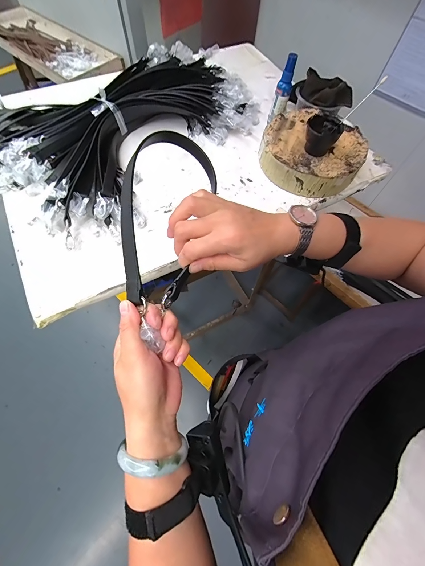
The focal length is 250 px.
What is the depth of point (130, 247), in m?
0.24
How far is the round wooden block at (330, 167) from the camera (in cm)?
51.4
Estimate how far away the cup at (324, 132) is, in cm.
47.0
